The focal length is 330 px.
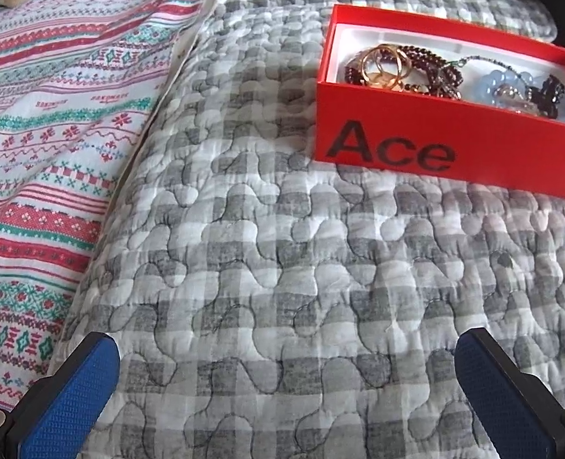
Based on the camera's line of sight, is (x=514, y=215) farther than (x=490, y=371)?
Yes

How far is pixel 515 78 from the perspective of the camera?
20.7 cm

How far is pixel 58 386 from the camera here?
0.079 metres

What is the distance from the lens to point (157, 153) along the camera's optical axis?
251 mm

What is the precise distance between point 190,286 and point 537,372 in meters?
0.174

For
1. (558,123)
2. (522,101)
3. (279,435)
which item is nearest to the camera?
(279,435)

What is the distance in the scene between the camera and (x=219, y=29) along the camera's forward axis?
345 millimetres

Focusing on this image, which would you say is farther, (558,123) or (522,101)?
(522,101)

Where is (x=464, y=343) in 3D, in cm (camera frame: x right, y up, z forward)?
(5.2, -3.3, 10.4)

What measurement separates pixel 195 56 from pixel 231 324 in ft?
0.808

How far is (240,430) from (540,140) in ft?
0.676

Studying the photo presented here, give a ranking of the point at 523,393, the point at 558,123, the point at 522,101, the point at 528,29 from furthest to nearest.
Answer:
the point at 528,29, the point at 522,101, the point at 558,123, the point at 523,393

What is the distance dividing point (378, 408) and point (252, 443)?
54 mm

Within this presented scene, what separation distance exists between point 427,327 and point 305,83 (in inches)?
7.42

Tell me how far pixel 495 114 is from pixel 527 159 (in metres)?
0.042

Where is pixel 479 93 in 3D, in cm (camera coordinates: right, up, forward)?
(11.6, 7.9, 20.4)

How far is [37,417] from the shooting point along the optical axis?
6.7cm

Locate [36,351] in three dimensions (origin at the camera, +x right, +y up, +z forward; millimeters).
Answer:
(-161, -82, 218)

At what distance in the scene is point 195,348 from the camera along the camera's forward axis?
17.1cm

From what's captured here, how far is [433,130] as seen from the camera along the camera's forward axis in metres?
0.194

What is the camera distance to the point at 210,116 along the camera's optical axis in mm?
259

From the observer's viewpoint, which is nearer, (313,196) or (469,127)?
(469,127)

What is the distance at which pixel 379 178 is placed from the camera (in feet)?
0.736
